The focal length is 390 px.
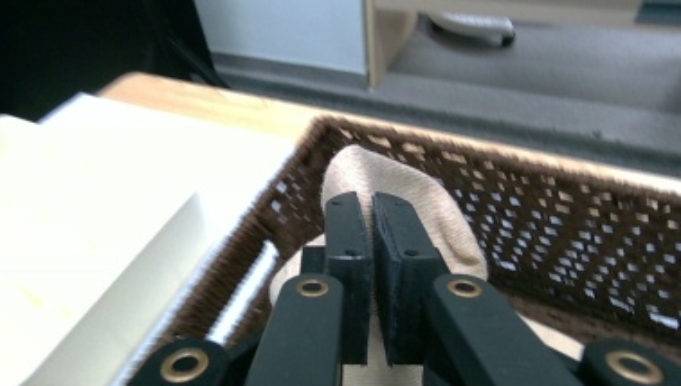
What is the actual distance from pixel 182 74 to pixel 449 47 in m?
1.145

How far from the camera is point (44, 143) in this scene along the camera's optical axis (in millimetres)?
408

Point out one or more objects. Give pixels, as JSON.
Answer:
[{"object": "sock", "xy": [438, 208]}]

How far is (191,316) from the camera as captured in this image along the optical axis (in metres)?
0.190

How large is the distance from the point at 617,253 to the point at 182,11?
1.551m

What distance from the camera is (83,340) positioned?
9.57 inches

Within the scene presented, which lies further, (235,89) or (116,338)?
(235,89)

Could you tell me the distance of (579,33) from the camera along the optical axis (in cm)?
172.8

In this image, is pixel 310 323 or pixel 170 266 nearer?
pixel 310 323

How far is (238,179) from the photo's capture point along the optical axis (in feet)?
1.383

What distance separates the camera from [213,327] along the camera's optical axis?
20.3 centimetres

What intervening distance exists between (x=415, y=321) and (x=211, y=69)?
5.357ft

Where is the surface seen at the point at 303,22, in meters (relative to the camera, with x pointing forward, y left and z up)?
(1.506, 0.142, 0.653)

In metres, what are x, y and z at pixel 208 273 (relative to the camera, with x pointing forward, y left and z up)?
(0.197, 0.068, -0.041)

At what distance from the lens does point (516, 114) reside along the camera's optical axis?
1.400 meters

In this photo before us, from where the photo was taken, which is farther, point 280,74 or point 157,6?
point 280,74

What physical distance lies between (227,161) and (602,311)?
37.8cm

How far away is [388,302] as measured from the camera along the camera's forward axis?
0.081m
